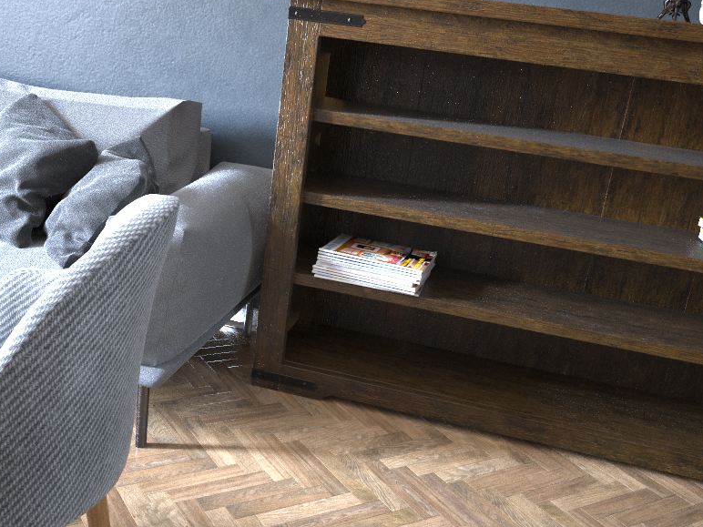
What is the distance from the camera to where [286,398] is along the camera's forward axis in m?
2.39

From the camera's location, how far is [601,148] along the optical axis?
2135 millimetres

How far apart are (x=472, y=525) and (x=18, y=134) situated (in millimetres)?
1566

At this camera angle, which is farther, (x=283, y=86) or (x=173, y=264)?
(x=283, y=86)

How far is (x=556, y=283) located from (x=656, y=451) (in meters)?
0.58

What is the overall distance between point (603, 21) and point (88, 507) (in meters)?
1.54

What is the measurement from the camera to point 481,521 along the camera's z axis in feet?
6.31

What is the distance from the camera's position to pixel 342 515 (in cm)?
187

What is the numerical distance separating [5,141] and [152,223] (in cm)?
128

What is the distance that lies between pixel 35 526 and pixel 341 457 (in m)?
1.11

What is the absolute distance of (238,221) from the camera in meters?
2.22

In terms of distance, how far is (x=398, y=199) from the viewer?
2.33 metres

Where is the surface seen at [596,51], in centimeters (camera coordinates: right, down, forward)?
(59, -51, 199)

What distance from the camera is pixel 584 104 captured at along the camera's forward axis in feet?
7.85

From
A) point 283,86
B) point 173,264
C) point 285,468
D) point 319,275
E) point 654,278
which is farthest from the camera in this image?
point 654,278

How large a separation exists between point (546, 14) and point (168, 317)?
1156mm

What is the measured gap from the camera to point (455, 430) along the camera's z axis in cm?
235

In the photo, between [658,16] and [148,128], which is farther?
[148,128]

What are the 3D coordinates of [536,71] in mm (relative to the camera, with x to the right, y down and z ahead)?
(538, -559, 2395)

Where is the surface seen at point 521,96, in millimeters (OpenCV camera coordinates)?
(499, -491, 2422)

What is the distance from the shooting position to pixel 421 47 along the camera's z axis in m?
2.08

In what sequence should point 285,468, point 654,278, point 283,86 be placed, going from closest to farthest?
point 285,468, point 283,86, point 654,278

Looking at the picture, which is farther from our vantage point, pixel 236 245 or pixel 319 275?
pixel 319 275
